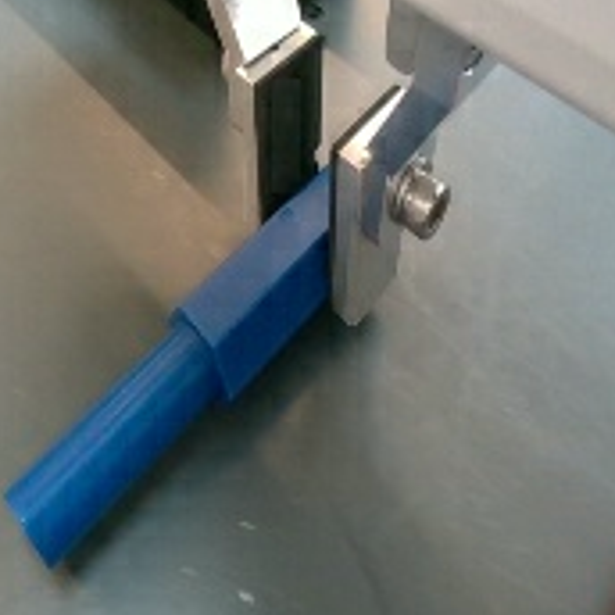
Q1. The surface at (30, 398): less than 17 centimetres from camera?
A1. yes

Q2. Work out how far the surface at (151, 151) is from the camera's viewpoint. Measure in centimetres.
A2. 17.7

Q3. Which is the more faraway one, the surface at (305, 194) or the surface at (33, 516)?
A3. surface at (305, 194)

Q4. Is the surface at (219, 298) less than 20 centimetres out from the lens?
A4. yes

Q5. Tell me the distance from the viewpoint to the surface at (284, 44). Measure in centimetres.
A5. 14.2

